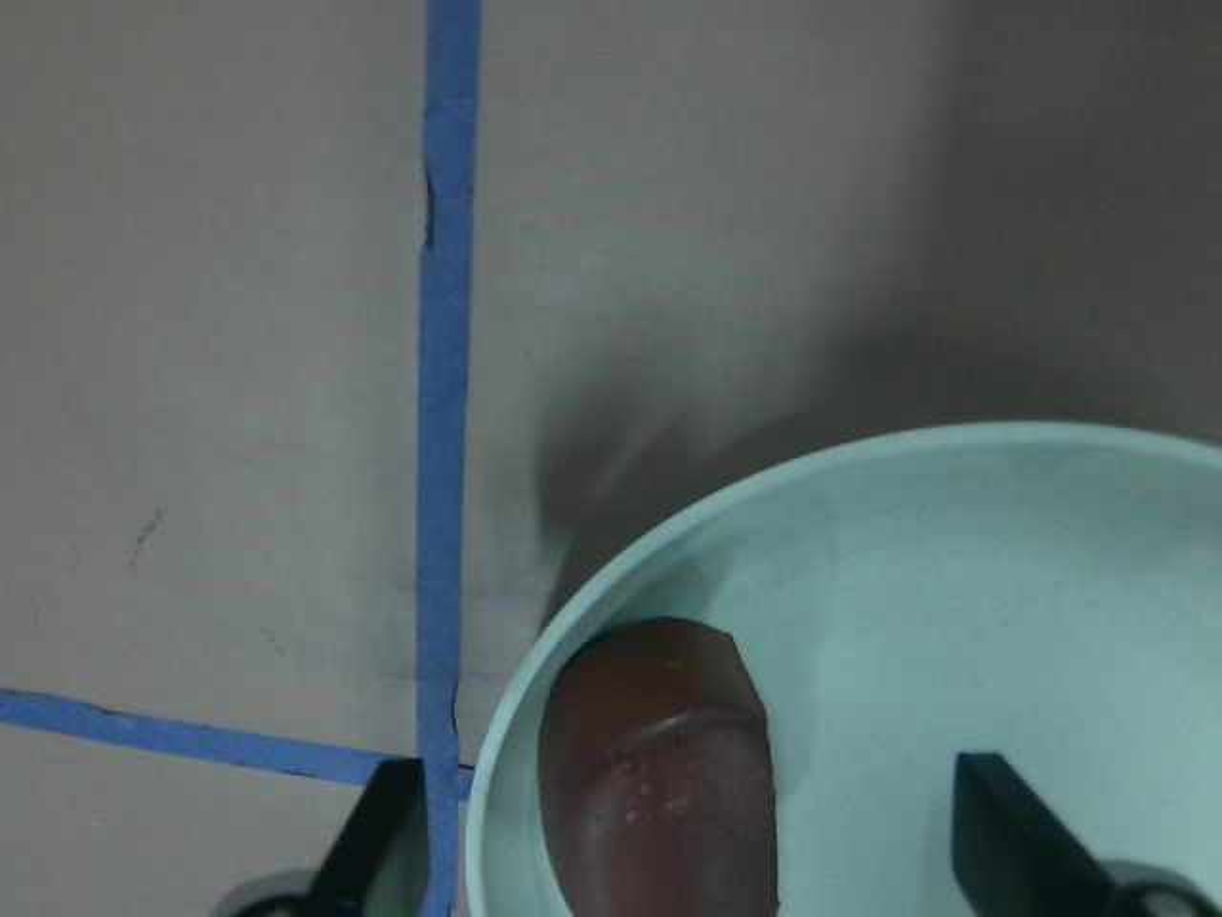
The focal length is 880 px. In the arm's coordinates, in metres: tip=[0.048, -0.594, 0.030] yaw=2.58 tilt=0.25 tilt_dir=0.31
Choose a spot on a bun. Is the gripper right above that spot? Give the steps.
Bun: at (659, 757)
Spot straight below the gripper: (684, 778)
Error right in the picture ≈ -0.004 m
Error up in the picture ≈ 0.013 m
Picture right, in the arm's axes = (cos(yaw), sin(yaw)) = (cos(2.58), sin(2.58)) = (-0.846, 0.533)
Picture up, in the arm's axes = (-sin(yaw), cos(yaw)) = (-0.533, -0.846)
Move = error right × picture right + error up × picture up = -0.004 × (-0.846, 0.533) + 0.013 × (-0.533, -0.846) = (-0.004, -0.013) m
New position = tip + move = (0.048, -0.594) + (-0.004, -0.013) = (0.044, -0.607) m
Length of the move = √((-0.004)² + (-0.013)²) = 0.014 m
Lined up (within 0.02 m)? 0.014 < 0.02, so yes
